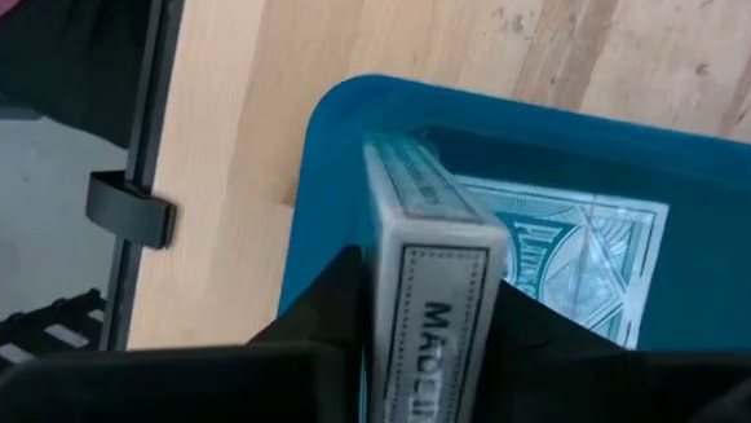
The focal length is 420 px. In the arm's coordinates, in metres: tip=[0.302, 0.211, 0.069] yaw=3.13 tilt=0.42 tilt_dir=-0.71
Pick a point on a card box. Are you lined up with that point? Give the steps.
Card box: at (433, 299)
Where the gripper would land: (440, 225)
Offset right in the picture ≈ 0.014 m
Offset up in the picture ≈ 0.005 m, after correcting for the viewing angle (in raw pixels, the point is below the landing spot)
Picture right, in the arm's axes = (cos(yaw), sin(yaw)) = (cos(3.13), sin(3.13)) = (-1.000, 0.012)
Picture up, in the arm's axes = (-sin(yaw), cos(yaw)) = (-0.012, -1.000)
Move = offset right · picture right + offset up · picture up = 0.014 · (-1.000, 0.012) + 0.005 · (-0.012, -1.000) = (-0.014, -0.005) m
New position = tip + move = (0.302, 0.211) + (-0.014, -0.005) = (0.288, 0.206) m
Length of the move = √((-0.014)² + (-0.005)²) = 0.015 m
Lined up (within 0.02 m)? 0.015 < 0.02, so yes
